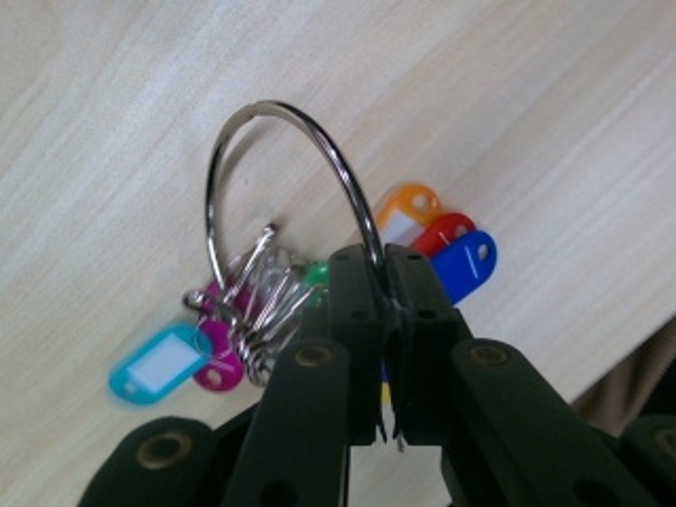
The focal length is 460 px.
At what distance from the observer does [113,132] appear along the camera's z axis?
0.503 feet

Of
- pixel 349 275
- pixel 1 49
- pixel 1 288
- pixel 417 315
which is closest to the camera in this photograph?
pixel 417 315

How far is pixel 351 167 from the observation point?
0.164 m

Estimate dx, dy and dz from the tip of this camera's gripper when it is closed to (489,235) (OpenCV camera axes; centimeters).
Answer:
(4.6, -1.4, 5.0)

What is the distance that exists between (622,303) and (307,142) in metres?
0.143

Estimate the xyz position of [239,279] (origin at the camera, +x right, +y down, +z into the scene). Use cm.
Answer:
(-3.6, 1.0, 16.7)

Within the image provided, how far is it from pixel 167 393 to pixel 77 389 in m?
0.039

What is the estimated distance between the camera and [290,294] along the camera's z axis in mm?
166

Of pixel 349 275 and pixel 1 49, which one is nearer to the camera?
pixel 349 275

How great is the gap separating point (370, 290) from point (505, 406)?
40 mm

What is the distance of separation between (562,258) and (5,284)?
0.691ft

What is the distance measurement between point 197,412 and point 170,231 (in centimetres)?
7.6

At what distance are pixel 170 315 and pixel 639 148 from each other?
0.187m

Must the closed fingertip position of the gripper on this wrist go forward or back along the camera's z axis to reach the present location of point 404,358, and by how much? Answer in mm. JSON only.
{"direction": "back", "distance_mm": 30}

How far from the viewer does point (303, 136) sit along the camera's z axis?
15.9 cm

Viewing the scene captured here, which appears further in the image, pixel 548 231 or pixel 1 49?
pixel 548 231

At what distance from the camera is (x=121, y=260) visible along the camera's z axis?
0.166 metres

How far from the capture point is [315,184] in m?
0.165

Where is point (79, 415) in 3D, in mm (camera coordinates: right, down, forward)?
(-104, 65, 182)

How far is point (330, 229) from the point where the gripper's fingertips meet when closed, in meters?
0.059

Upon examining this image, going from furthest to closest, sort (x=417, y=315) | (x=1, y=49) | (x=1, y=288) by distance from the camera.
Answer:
(x=1, y=288), (x=1, y=49), (x=417, y=315)

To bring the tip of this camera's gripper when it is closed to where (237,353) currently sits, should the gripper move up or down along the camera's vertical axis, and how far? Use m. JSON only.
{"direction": "down", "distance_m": 0.030}

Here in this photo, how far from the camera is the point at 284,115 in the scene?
15.7 centimetres

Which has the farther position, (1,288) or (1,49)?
(1,288)

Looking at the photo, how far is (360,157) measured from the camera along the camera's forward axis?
163 millimetres

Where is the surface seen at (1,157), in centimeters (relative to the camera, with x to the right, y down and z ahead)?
(-11.4, -3.3, 15.2)

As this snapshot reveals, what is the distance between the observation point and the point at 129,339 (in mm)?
174
